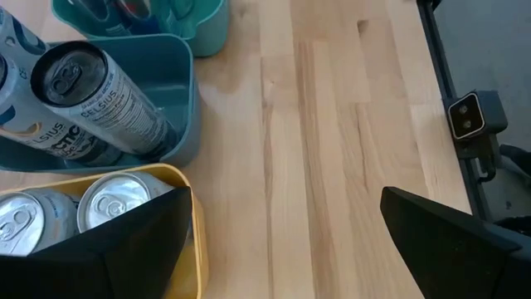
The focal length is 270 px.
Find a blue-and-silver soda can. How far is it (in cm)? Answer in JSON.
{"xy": [84, 87], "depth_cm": 18.8}
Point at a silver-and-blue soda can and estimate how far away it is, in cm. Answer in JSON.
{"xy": [104, 12], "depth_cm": 32.3}
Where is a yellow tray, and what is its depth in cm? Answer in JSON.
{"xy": [185, 286], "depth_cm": 28.6}
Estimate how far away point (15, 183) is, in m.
0.330
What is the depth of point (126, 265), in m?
0.066
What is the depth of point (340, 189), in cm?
31.3
